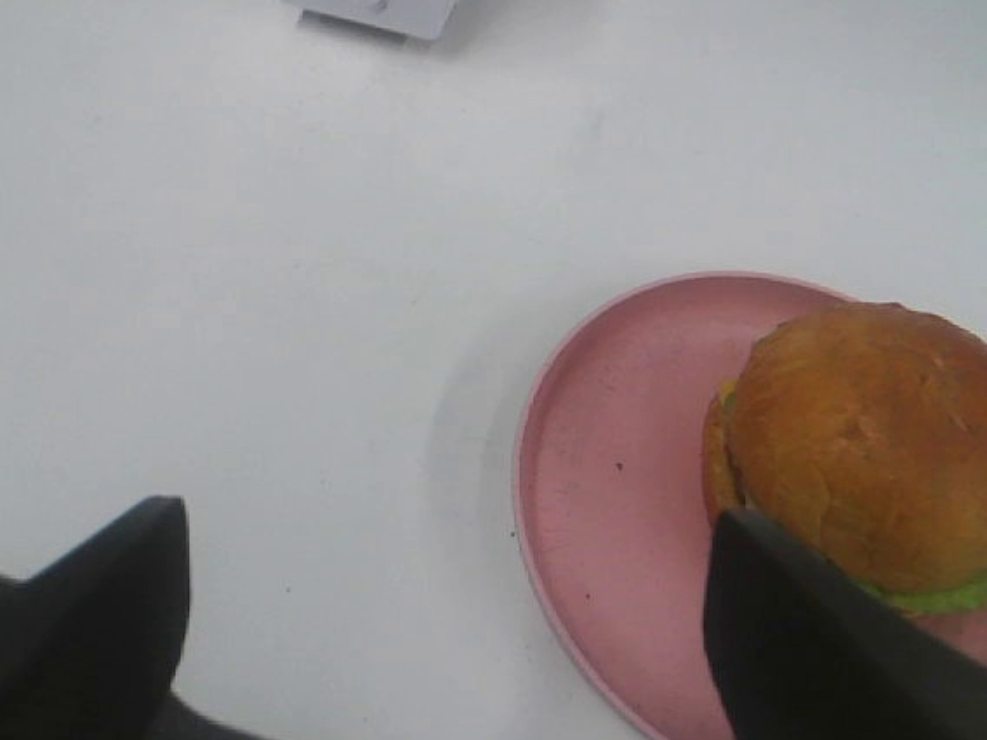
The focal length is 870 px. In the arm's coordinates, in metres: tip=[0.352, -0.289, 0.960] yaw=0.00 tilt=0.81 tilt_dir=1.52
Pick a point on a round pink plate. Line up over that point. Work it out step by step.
Round pink plate: at (609, 492)
Spot straight below the gripper: (415, 680)
Gap right in the image: about 0.077 m
Gap up in the image: about 0.070 m
Image right, in the arm's axes = (cos(yaw), sin(yaw)) = (cos(0.00), sin(0.00)) = (1.000, 0.000)
Image up, in the arm's axes = (-sin(yaw), cos(yaw)) = (0.000, 1.000)
Move = gap right * image right + gap up * image up = 0.077 * (1.000, 0.000) + 0.070 * (0.000, 1.000) = (0.077, 0.070) m
Target = tip + move = (0.352, -0.289) + (0.077, 0.070) = (0.429, -0.219) m
Distance to move = sqrt(0.077^2 + 0.070^2) = 0.104 m
Already lined up (within 0.02 m)? 0.104 >= 0.02, so no
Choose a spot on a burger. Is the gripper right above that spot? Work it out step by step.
Burger: at (871, 449)
Spot straight below the gripper: (415, 680)
Gap right in the image: about 0.133 m
Gap up in the image: about 0.059 m
Image right, in the arm's axes = (cos(yaw), sin(yaw)) = (cos(0.00), sin(0.00)) = (1.000, 0.000)
Image up, in the arm's axes = (-sin(yaw), cos(yaw)) = (0.000, 1.000)
Move = gap right * image right + gap up * image up = 0.133 * (1.000, 0.000) + 0.059 * (0.000, 1.000) = (0.133, 0.059) m
Target = tip + move = (0.352, -0.289) + (0.133, 0.059) = (0.485, -0.230) m
Distance to move = sqrt(0.133^2 + 0.059^2) = 0.145 m
Lined up (within 0.02 m)? 0.145 >= 0.02, so no
